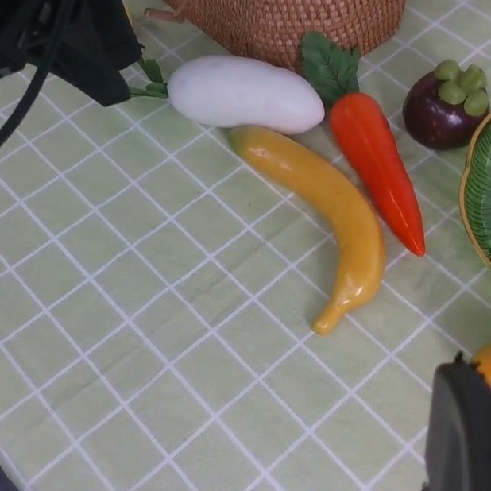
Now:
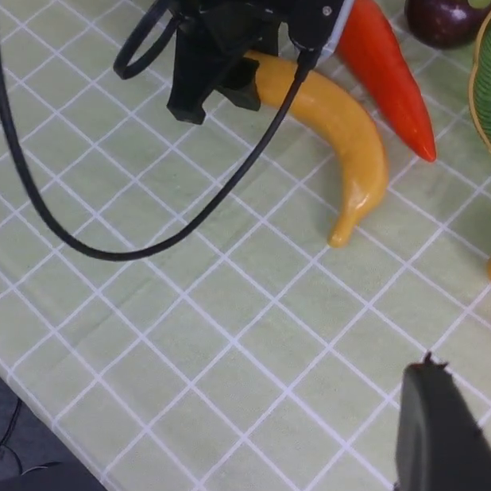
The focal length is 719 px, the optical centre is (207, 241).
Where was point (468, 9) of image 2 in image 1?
[463, 115]
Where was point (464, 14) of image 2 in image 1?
[459, 120]
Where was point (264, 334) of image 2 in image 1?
[246, 412]
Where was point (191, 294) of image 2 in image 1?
[177, 365]
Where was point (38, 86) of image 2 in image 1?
[45, 148]
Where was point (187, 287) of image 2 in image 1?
[173, 358]
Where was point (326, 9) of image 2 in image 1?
moved
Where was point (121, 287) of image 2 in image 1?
[107, 352]
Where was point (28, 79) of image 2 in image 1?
[36, 141]
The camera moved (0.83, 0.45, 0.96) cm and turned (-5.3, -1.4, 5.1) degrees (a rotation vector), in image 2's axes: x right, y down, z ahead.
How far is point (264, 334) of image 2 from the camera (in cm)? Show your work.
Same point in image 1: (246, 412)
Lens distortion: small
With the camera's turn undone = (246, 412) rotated by (5.3, 1.4, -5.1) degrees = (275, 339)
Parallax in x = 275 - 264 = 11 px
Pixels from centre = 275 - 207 = 68 px
Depth = (focal length * move right - pixels from centre * move ahead) / parallax = (719 * 0.83 - 68 * 0.96) / 11 = (596.77 - 65.28) / 11 = 531.49 / 11 = 48.3 cm
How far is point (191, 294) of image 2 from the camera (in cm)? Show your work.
Same point in image 1: (177, 365)
Lens distortion: small
With the camera's turn undone = (177, 365) rotated by (5.3, 1.4, -5.1) degrees = (203, 299)
Parallax in x = 203 - 191 = 12 px
Pixels from centre = 203 - 207 = -4 px
Depth = (focal length * move right - pixels from centre * move ahead) / parallax = (719 * 0.83 - (-4) * 0.96) / 12 = (596.77 - (-3.84)) / 12 = 600.61 / 12 = 50.1 cm
